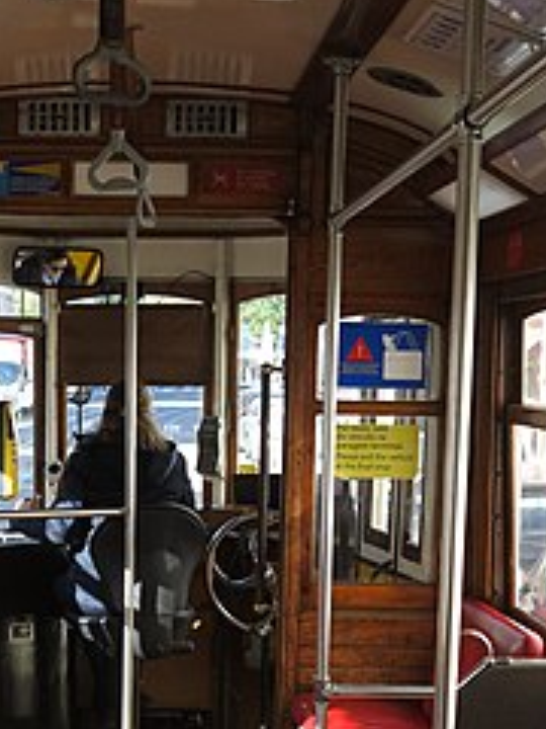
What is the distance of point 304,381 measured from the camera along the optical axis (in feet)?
18.7

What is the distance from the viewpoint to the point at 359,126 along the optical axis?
5.68 m

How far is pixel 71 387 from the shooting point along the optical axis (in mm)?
8212

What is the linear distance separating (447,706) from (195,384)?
5.66 metres

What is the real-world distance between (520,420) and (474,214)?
9.98 feet

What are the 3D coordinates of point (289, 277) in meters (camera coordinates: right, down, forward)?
(0.06, -0.30, 5.81)

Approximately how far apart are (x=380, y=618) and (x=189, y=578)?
76cm

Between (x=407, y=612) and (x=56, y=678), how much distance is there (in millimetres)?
1434

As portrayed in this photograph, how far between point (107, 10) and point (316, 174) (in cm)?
199

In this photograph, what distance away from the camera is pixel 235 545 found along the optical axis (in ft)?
21.8

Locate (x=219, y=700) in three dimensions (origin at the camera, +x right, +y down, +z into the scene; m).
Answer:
(-0.21, 1.37, 6.61)

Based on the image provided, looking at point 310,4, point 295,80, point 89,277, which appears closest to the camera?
point 310,4

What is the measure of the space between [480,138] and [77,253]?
5.49m

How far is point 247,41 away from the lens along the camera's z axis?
185 inches

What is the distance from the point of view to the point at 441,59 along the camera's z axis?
14.2ft

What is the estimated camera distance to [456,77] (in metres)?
4.44

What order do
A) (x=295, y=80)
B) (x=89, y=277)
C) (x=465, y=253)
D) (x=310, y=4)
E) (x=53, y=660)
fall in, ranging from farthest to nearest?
(x=89, y=277) > (x=53, y=660) > (x=295, y=80) > (x=310, y=4) > (x=465, y=253)

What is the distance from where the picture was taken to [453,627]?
2.62 metres

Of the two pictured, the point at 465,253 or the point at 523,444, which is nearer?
the point at 465,253

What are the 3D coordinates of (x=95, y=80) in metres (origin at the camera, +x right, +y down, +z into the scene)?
(-0.56, -0.89, 5.29)

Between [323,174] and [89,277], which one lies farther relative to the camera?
[89,277]

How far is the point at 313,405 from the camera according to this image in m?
5.72
